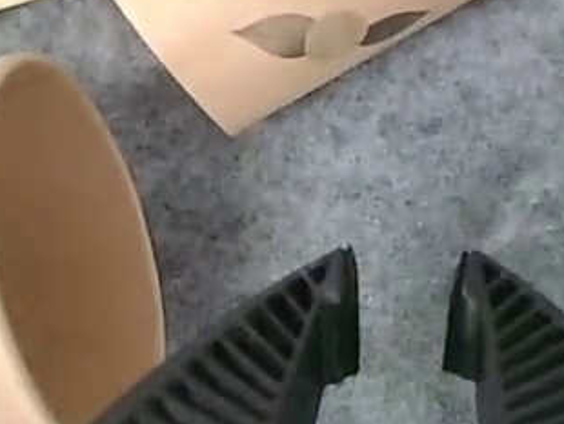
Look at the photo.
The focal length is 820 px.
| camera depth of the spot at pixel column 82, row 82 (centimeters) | 20.4 |
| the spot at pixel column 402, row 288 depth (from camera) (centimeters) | 18.5 |
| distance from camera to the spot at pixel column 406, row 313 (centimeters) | 18.4 |
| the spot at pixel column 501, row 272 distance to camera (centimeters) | 12.7 |
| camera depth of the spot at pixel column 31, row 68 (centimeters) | 15.4 |
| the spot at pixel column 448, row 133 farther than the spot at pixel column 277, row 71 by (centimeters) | 3.1 |
